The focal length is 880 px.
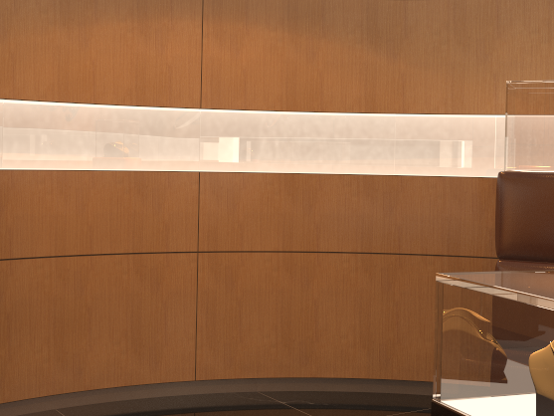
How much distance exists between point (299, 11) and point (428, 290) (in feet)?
6.57

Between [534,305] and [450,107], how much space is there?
370cm

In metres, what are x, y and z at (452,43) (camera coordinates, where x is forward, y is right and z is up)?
(5.80, 1.13, 1.07)

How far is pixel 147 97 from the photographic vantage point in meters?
5.44

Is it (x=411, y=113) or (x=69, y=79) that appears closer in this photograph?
(x=69, y=79)

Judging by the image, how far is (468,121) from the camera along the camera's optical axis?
5813mm

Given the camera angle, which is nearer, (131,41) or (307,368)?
(131,41)

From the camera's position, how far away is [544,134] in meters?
4.94

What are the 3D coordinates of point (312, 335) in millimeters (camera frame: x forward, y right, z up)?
(5893, 231, -840)

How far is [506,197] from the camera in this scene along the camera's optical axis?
16.4 feet

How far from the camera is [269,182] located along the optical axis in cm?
577

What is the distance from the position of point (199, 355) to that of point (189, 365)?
89mm

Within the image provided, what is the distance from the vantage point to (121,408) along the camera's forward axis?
538 centimetres

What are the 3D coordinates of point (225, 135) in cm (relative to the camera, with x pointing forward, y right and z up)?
(567, -33, 47)

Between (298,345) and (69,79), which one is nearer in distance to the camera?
(69,79)

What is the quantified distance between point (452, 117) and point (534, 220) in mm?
1128

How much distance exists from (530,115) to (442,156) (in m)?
0.95

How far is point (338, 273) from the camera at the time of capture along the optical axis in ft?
19.3

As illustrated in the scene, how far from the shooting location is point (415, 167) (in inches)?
231

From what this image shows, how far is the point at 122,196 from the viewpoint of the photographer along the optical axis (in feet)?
17.7

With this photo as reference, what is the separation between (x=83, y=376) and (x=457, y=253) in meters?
2.51
